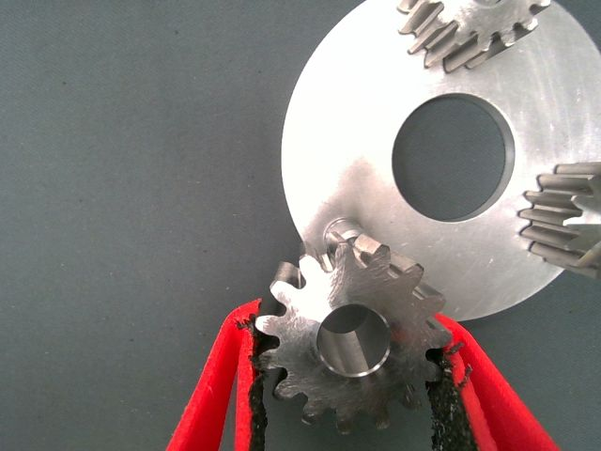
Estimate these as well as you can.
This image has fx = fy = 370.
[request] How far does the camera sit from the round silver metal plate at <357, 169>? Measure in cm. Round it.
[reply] 15 cm
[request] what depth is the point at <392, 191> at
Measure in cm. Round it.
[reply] 15 cm
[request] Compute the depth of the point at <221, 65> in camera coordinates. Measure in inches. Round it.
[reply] 6 in
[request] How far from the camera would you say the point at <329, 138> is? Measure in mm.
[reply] 144 mm
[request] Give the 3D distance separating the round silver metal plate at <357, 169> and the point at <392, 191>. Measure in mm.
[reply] 17 mm
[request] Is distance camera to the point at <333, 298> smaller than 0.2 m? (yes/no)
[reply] yes
